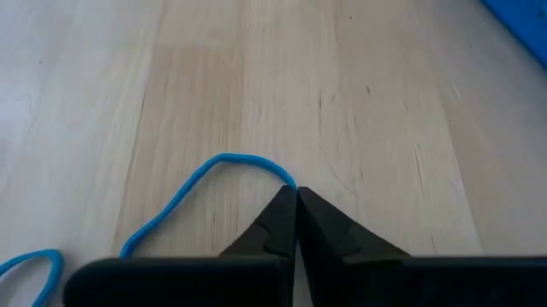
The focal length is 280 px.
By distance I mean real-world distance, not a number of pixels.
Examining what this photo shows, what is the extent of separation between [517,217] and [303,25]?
0.120 m

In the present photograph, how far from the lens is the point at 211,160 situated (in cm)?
10.5

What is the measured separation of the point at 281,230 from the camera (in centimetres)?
6.9

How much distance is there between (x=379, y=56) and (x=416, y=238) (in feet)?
0.266

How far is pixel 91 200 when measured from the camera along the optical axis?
0.101 metres

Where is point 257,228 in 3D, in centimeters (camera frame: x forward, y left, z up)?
(7.0, 0.4, -2.0)

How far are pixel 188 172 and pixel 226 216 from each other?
2.2cm

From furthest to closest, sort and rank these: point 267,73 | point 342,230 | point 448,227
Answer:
point 267,73 → point 448,227 → point 342,230

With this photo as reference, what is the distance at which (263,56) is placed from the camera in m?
0.127

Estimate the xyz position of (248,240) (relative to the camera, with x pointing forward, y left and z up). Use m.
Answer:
(0.064, 0.006, -0.021)

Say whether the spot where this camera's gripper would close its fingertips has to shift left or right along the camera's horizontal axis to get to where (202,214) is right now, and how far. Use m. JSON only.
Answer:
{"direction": "left", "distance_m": 0.036}

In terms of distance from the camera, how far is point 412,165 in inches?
4.32

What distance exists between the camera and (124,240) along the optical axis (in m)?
0.097

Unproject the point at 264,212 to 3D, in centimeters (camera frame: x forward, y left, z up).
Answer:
(8.0, 0.2, -1.8)

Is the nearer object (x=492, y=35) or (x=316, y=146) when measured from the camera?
(x=316, y=146)

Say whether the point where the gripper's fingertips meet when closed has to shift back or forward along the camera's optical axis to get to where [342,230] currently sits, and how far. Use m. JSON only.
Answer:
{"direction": "back", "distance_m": 0.040}

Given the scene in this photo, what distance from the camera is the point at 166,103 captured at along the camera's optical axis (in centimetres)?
11.7

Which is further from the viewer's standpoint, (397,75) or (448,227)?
(397,75)

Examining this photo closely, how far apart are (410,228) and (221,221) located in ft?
0.226

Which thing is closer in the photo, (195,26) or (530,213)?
(530,213)

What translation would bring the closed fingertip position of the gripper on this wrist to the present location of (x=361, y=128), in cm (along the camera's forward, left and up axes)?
(0.6, -2.7, 2.8)

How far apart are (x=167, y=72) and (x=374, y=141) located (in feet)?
0.309

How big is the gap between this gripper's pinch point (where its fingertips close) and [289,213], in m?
0.030

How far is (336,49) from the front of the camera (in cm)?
12.9

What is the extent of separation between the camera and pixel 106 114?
0.375 ft

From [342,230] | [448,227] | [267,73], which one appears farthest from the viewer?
[267,73]
